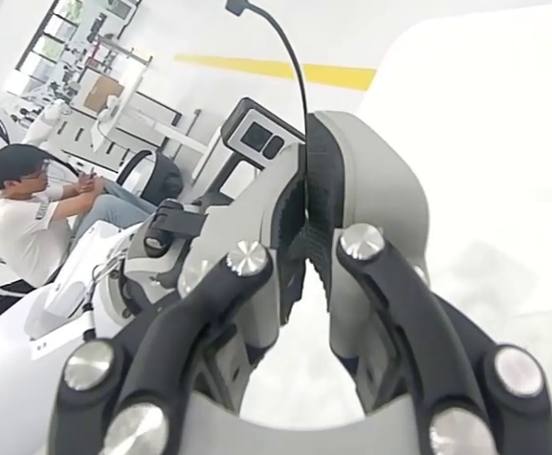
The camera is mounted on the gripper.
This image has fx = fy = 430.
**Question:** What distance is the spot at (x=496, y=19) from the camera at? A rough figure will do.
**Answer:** around 0.4 metres

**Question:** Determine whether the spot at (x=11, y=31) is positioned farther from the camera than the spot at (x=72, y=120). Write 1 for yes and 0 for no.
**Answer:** 1

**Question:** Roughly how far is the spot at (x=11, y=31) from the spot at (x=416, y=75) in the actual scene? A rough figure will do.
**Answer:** around 6.3 metres

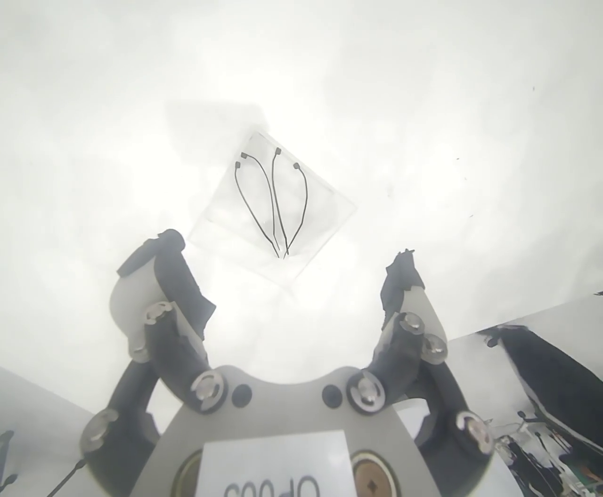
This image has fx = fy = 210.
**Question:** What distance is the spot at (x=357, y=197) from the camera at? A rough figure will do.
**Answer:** around 0.2 metres

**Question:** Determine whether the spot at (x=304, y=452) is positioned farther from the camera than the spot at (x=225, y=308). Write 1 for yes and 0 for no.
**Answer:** 0

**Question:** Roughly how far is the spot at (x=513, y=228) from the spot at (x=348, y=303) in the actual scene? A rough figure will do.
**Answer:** around 0.2 metres

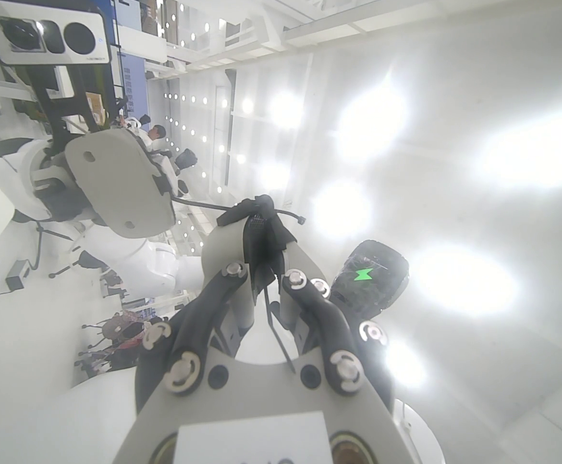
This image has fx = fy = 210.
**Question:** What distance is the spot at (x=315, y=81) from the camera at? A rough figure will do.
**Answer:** around 4.4 metres

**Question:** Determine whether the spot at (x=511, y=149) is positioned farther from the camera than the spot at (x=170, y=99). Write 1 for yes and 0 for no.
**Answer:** 0

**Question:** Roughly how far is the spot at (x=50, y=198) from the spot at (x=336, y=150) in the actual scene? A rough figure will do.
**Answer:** around 4.7 metres

